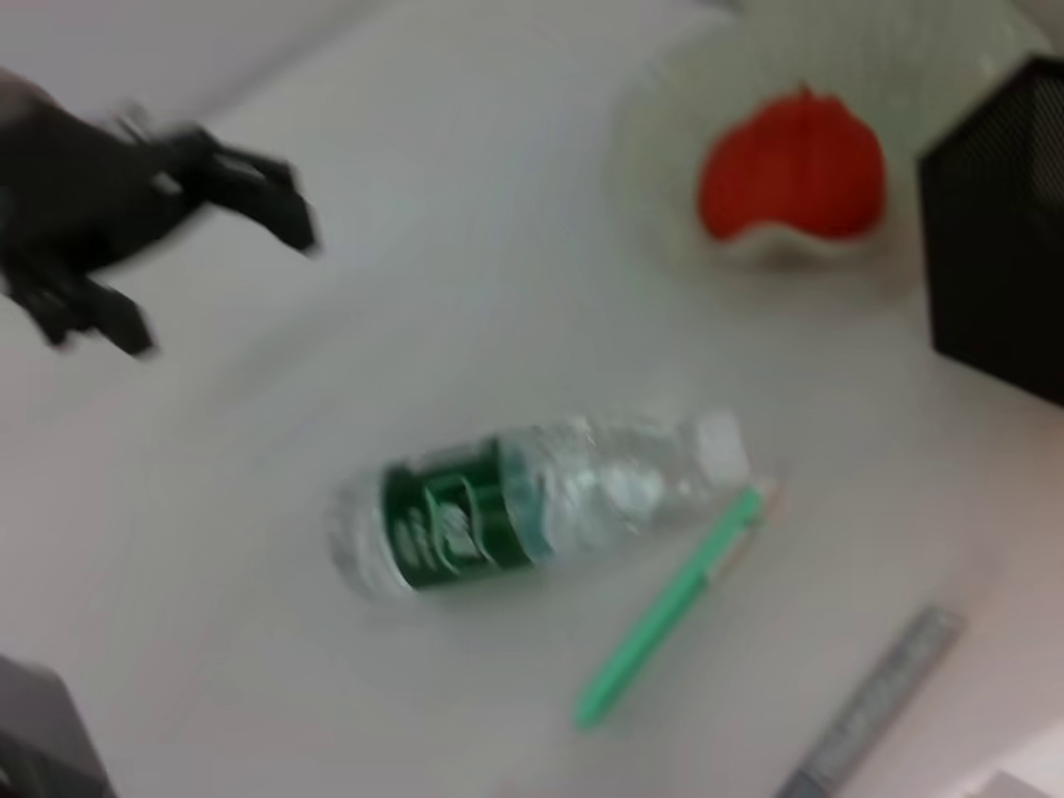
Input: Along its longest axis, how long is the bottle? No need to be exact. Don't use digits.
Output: One hundred eighty-three millimetres
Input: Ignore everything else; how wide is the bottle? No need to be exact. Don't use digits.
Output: Fifty-six millimetres
